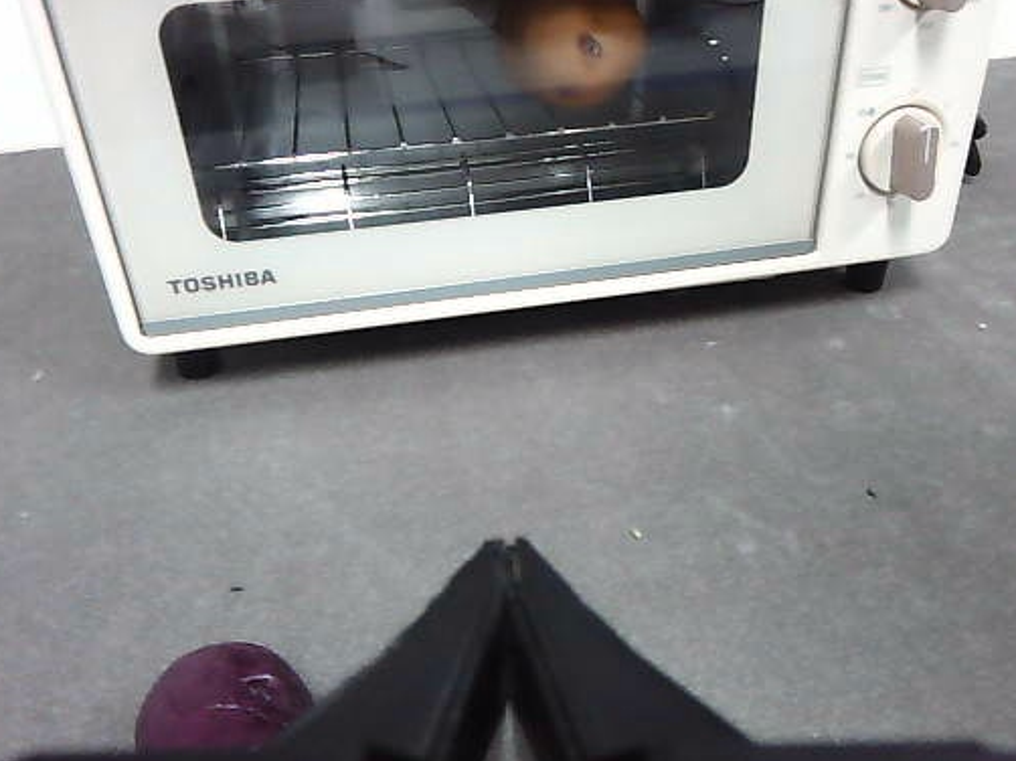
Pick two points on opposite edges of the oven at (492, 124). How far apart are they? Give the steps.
Actual size ≈ 35.7 cm
Edge pixels: (61, 124), (972, 124)
Size in the image = 972 - 61 = 911 px
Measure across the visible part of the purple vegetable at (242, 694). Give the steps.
Actual size ≈ 3.8 cm
Edge pixels: (147, 697), (309, 693)
Size in the image = √((309 - 147)² + (697 - 693)²) = 162 px
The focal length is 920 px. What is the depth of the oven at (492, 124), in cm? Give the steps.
Depth = focal length · actual size / size in the image = 920 · 35.7 / 911 = 36.1 cm
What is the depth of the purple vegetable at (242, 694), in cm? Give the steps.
Depth = focal length · actual size / size in the image = 920 · 3.8 / 162 = 21.6 cm
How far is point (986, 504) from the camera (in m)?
0.314
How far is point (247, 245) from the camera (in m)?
0.367
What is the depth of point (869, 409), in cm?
36.5
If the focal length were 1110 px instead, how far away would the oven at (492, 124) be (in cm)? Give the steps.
Depth = focal length · actual size / size in the image = 1110 · 35.7 / 911 = 43.5 cm
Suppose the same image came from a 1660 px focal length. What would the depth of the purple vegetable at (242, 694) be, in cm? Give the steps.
Depth = focal length · actual size / size in the image = 1660 · 3.8 / 162 = 38.9 cm
